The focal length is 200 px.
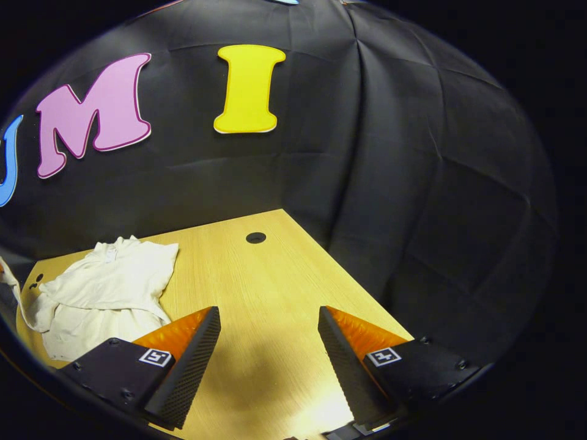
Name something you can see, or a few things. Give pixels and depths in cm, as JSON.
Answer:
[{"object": "garment", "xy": [106, 293], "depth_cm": 24.6}]

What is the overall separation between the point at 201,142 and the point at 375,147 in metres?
0.517

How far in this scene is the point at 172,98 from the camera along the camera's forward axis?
0.304m

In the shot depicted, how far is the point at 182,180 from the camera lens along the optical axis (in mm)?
452

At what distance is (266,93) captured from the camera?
41.2cm

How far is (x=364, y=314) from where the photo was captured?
0.299 meters

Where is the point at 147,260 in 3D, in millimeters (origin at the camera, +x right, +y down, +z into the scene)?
(-356, 114, 377)

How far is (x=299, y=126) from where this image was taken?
522 mm

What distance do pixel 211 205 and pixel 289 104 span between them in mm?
410

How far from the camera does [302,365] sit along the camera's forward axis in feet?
0.701

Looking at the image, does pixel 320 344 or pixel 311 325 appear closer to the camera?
pixel 320 344

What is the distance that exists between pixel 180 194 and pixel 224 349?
0.450 metres

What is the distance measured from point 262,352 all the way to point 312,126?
0.644 meters

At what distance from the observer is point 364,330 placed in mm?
98

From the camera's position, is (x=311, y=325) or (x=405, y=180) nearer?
(x=311, y=325)

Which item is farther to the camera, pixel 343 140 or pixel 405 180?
pixel 343 140

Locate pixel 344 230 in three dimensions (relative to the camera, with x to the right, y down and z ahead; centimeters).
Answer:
(18.9, 4.1, 70.7)

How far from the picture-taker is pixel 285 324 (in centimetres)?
28.6
